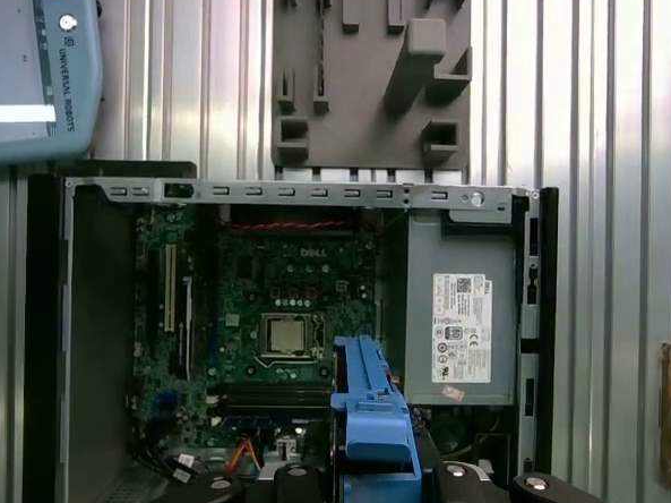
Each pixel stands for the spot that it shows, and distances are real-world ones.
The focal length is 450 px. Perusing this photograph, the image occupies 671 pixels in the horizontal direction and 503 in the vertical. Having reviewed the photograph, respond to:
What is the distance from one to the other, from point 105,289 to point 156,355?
10.3 centimetres

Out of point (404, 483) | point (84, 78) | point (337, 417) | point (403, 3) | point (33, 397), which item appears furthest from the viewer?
point (403, 3)

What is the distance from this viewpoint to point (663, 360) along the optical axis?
1.548ft

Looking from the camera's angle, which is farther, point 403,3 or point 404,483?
point 403,3

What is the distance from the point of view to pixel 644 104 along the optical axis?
48.2 centimetres

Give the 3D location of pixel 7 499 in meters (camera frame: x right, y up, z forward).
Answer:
(-0.345, -0.260, 0.463)

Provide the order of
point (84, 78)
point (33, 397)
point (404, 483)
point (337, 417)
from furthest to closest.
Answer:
point (84, 78)
point (33, 397)
point (337, 417)
point (404, 483)

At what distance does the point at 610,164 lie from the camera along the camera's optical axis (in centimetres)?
48.0

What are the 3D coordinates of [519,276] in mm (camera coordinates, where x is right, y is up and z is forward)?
(130, -18, 312)

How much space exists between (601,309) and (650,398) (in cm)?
11.1

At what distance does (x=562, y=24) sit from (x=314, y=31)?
270mm

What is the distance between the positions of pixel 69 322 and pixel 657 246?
1.843 ft

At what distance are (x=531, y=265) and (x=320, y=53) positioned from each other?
1.005 ft

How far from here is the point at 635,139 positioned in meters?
0.481

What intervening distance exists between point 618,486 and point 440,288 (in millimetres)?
364

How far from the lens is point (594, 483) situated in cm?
47.4

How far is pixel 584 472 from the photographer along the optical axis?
47.4cm

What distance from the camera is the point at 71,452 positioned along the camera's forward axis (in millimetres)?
306

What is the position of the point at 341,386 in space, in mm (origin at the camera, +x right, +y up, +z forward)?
(2, -55, 181)

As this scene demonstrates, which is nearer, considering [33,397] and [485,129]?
[33,397]

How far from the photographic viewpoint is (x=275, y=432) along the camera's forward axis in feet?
1.439

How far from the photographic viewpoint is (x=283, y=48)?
469 millimetres
